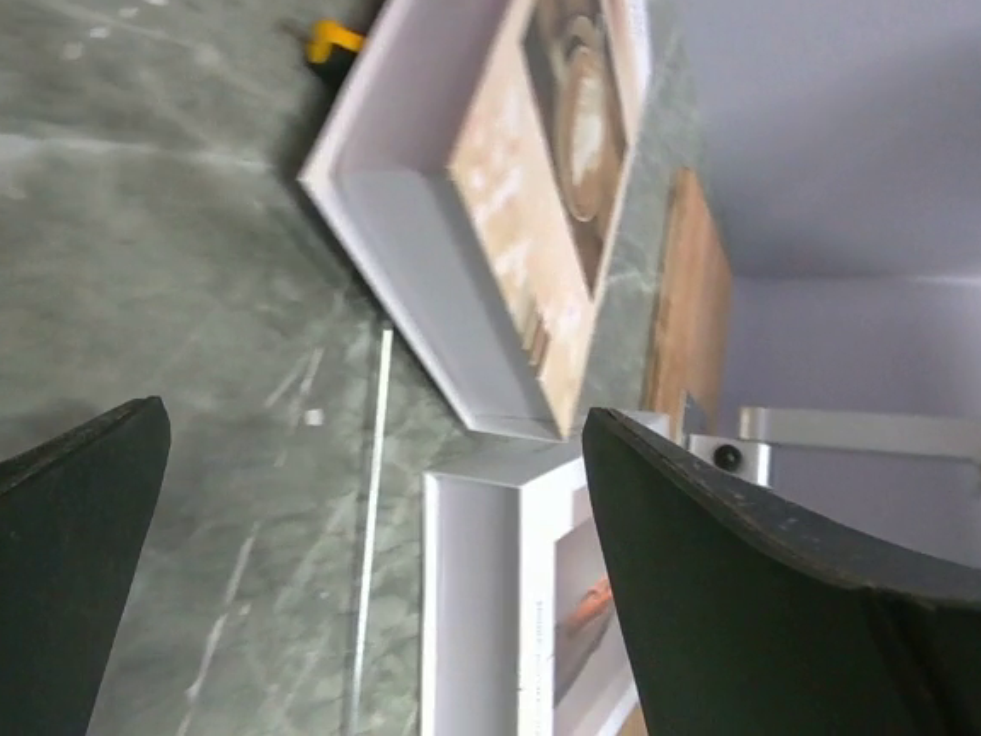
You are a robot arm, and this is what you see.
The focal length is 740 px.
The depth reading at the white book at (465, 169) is 18.4 cm.
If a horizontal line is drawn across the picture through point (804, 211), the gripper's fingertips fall below it.
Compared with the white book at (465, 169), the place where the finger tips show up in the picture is lower.
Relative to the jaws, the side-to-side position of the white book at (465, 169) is 2.1 cm to the right.
